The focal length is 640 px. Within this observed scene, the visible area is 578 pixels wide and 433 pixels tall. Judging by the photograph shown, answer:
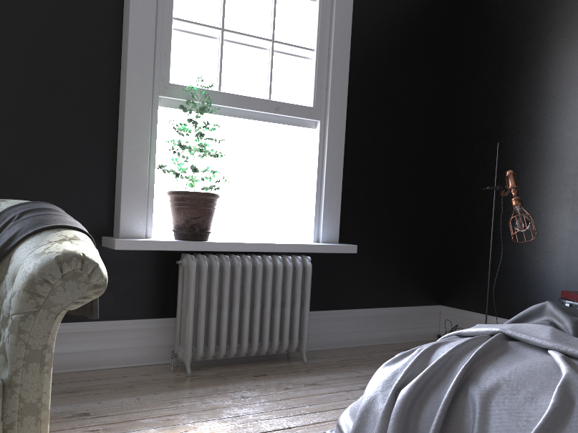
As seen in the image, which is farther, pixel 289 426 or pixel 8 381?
pixel 289 426

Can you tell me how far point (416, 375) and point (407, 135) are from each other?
3.57 m

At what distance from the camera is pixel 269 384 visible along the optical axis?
4183mm

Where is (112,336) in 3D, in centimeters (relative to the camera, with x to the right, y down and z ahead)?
(-123, 83, 440)

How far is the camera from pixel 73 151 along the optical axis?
4.24 m

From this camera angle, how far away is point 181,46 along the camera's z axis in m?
4.53

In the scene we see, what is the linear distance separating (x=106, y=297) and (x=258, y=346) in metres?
1.13

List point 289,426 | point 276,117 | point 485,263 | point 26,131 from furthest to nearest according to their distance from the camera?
point 485,263 > point 276,117 > point 26,131 > point 289,426

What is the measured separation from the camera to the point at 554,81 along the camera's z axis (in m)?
5.21

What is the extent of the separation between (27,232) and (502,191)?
3362 mm

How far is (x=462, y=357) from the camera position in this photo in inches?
99.5

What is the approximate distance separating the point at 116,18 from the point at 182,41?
1.53 ft

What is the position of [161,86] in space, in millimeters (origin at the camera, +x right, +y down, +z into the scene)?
(-879, -893, 4431)

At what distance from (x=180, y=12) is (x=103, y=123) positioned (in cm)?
96

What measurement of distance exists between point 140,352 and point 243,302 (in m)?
0.80

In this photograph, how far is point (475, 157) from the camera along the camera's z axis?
586 centimetres

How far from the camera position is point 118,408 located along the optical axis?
11.6 ft

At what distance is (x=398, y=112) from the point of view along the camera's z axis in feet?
18.9

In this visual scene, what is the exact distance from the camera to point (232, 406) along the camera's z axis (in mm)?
3674

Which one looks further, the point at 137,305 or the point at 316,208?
the point at 316,208

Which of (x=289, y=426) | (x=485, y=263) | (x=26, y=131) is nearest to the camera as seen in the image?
(x=289, y=426)

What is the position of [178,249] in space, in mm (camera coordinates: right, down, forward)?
(-752, 226, 4344)

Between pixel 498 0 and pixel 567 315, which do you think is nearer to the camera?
pixel 567 315
